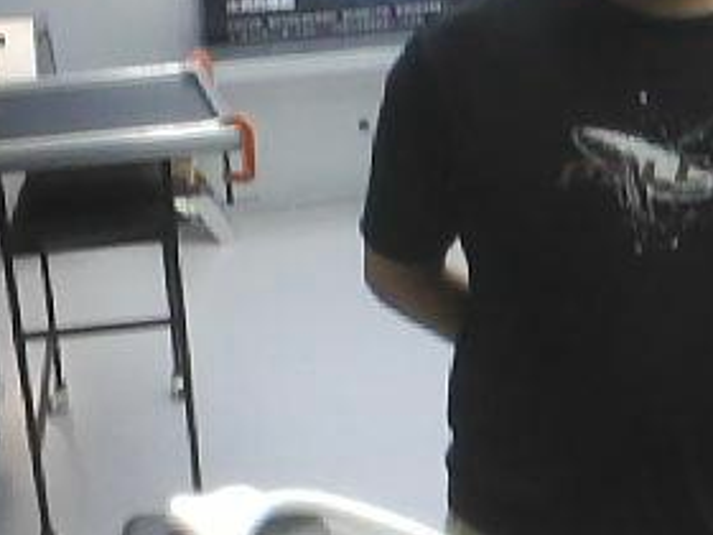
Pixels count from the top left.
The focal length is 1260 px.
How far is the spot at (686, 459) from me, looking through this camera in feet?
3.3 feet
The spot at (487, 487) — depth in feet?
3.5 feet
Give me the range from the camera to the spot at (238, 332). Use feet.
13.9 feet
